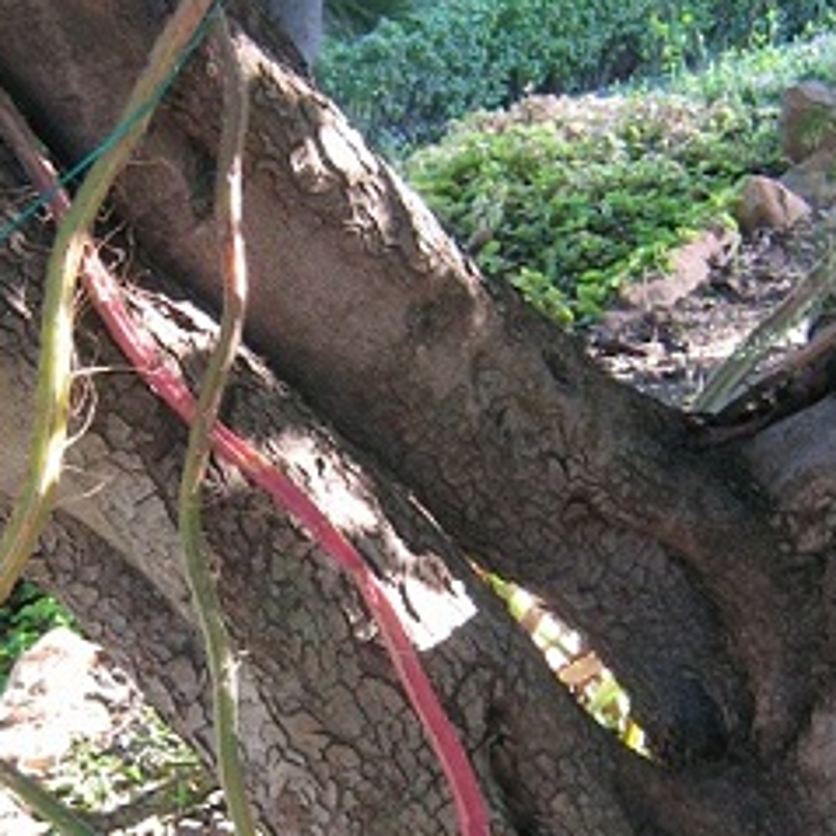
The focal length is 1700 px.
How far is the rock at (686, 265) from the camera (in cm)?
530.5
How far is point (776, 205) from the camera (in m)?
5.637
